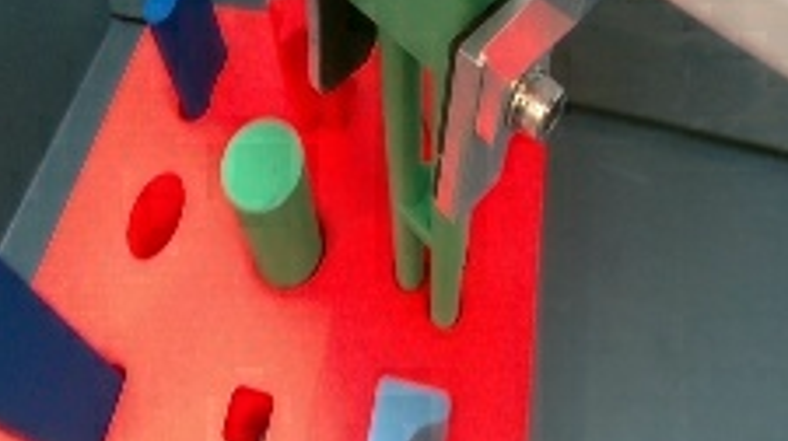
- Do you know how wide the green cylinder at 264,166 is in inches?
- 1.2 inches
